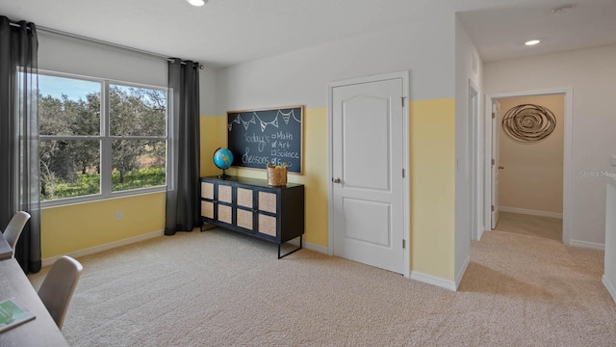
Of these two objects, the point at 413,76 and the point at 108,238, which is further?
the point at 108,238

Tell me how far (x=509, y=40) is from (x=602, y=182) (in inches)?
81.1

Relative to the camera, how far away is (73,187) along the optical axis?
11.8 feet

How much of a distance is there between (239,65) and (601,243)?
5.13m

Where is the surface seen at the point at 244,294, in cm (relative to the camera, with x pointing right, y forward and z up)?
(-54, 273, -103)

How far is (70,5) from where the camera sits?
2623 millimetres

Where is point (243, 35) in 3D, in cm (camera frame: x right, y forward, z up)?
(-67, 332, 144)

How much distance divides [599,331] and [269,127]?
362 cm

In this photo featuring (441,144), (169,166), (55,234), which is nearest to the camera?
(441,144)

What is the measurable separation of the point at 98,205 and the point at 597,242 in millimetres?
5952

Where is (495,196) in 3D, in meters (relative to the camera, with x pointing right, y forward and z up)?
(2.80, 4.77, -0.34)

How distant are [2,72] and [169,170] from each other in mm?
1928

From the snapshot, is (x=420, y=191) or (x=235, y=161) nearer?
(x=420, y=191)

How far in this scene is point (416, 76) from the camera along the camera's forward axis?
2.94 meters

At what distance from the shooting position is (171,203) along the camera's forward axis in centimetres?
436

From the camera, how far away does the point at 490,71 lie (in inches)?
172

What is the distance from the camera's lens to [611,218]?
8.98ft

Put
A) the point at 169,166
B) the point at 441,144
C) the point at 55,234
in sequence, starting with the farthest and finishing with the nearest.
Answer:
the point at 169,166
the point at 55,234
the point at 441,144

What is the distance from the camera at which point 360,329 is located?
223 centimetres

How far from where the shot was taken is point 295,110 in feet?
12.7

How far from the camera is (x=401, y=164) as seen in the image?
121 inches

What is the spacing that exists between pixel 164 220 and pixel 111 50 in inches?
86.9

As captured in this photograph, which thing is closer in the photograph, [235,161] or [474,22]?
[474,22]
